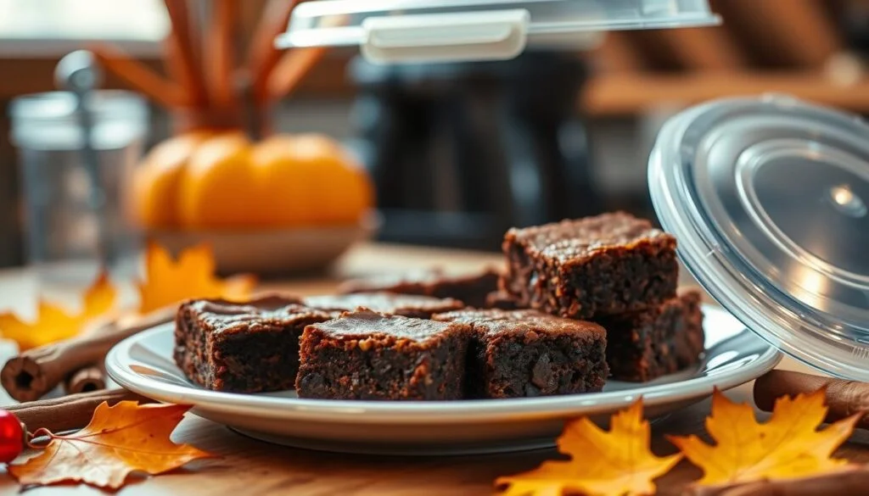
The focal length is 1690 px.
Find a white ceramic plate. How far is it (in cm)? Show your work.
Pixel: (434, 416)
Edges: (121, 385), (779, 359)
Size in the image = √((779 − 121)² + (385 − 359)²) = 659 px
Actual size ≈ 22.8 cm
Depth = focal length × actual size ÷ size in the image = 1690 × 22.8 ÷ 659 = 58.5 cm
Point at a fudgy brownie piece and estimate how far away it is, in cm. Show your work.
Pixel: (383, 358)
Edges: (300, 359), (464, 356)
Size in the image = √((464 − 300)² + (359 − 356)²) = 164 px
Actual size ≈ 5.9 cm
Depth = focal length × actual size ÷ size in the image = 1690 × 5.9 ÷ 164 = 60.8 cm
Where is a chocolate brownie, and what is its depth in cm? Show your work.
Pixel: (530, 354)
Edges: (434, 318), (605, 361)
Size in the image = √((605 − 434)² + (361 − 318)²) = 176 px
Actual size ≈ 6.5 cm
Depth = focal length × actual size ÷ size in the image = 1690 × 6.5 ÷ 176 = 62.4 cm
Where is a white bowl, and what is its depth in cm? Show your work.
Pixel: (271, 247)
Edges: (153, 240), (372, 236)
Size in the image = √((372 − 153)² + (240 − 236)²) = 219 px
Actual size ≈ 13.5 cm
Depth = focal length × actual size ÷ size in the image = 1690 × 13.5 ÷ 219 = 104.2 cm
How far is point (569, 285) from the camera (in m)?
0.659
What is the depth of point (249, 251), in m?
1.030
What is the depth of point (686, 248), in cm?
63.8
